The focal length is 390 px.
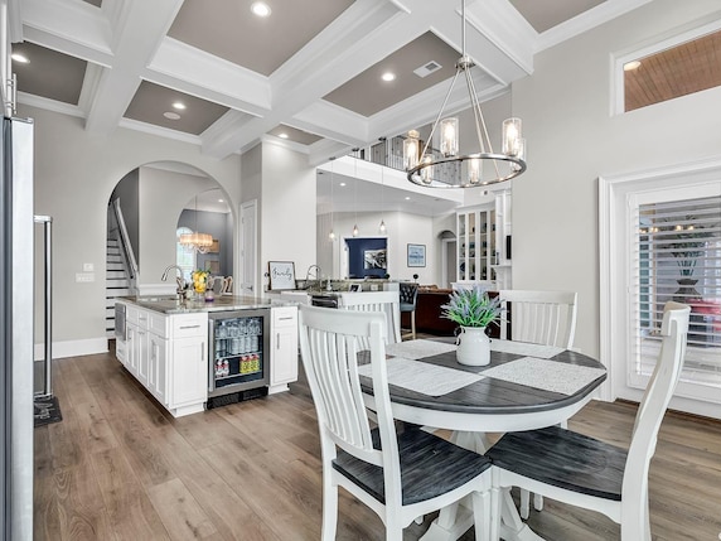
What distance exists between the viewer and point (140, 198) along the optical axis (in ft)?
25.4

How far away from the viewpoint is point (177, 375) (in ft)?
10.3

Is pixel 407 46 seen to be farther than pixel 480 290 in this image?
Yes

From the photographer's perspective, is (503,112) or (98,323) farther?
(503,112)

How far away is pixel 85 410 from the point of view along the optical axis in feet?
10.8

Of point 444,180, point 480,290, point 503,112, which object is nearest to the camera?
point 480,290

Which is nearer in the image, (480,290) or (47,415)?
(480,290)

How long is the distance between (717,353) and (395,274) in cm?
876

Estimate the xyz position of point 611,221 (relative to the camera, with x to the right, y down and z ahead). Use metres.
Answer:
(2.22, -0.43, 3.51)

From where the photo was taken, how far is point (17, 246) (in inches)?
46.0

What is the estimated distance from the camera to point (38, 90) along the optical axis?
4623 mm

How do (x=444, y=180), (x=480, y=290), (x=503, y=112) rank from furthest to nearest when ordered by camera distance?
(x=444, y=180)
(x=503, y=112)
(x=480, y=290)

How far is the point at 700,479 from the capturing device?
224 centimetres

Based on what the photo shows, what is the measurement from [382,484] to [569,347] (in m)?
1.65

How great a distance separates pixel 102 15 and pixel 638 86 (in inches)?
184

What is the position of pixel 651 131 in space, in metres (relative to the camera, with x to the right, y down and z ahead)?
(2.38, -1.14, 3.27)

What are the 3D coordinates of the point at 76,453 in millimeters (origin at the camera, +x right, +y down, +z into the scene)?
(-1864, 1198, 2535)

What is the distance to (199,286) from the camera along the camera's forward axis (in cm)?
412

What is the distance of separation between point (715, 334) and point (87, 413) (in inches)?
200

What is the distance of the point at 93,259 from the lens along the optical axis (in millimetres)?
5426

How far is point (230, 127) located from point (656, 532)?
19.0ft

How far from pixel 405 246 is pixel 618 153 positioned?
8414mm

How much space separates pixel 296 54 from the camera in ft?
12.7
